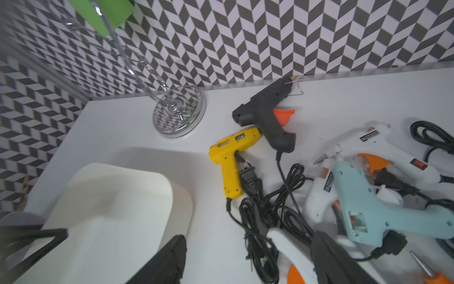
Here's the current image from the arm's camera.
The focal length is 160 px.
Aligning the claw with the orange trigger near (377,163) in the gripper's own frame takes 0.211 m right and 0.041 m down.
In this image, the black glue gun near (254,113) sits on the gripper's right.
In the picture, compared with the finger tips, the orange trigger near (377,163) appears higher.
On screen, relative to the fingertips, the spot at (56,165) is higher.
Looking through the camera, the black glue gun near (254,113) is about 0.310 m away.
